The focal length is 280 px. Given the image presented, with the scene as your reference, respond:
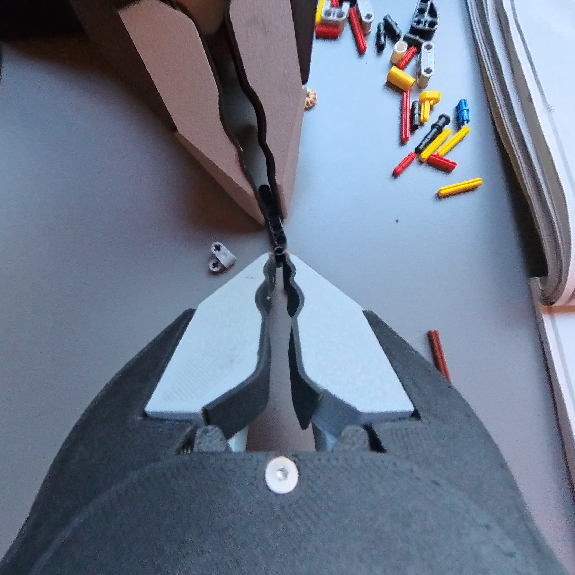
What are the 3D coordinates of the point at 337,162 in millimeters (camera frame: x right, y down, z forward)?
(31, -77, 170)

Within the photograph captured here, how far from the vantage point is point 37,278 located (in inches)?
6.80

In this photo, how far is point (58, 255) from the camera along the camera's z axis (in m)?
0.17

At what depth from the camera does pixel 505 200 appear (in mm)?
159

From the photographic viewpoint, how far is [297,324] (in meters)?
0.09

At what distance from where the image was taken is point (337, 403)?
67 mm

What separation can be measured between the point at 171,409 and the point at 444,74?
228 mm

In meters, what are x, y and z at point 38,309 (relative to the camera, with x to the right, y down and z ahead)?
(-0.156, 0.014, 0.170)

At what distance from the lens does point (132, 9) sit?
0.324 feet

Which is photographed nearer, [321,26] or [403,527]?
[403,527]

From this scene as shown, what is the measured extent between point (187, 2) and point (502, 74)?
0.17 m

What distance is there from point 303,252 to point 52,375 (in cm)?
16.7

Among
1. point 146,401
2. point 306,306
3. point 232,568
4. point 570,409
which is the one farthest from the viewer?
point 570,409

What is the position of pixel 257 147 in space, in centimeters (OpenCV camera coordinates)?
(-1.9, -8.9, 17.5)

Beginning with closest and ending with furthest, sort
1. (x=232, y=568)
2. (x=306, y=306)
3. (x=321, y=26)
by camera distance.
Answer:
(x=232, y=568)
(x=306, y=306)
(x=321, y=26)

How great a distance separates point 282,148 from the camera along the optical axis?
0.13m

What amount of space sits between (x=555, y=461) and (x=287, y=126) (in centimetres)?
20.8

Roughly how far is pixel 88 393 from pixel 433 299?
8.11 inches

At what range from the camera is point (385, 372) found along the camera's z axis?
75 millimetres

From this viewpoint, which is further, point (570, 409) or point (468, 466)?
point (570, 409)

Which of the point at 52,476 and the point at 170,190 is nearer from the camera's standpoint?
the point at 52,476

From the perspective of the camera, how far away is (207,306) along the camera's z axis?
96mm

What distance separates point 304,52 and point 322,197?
0.07 meters
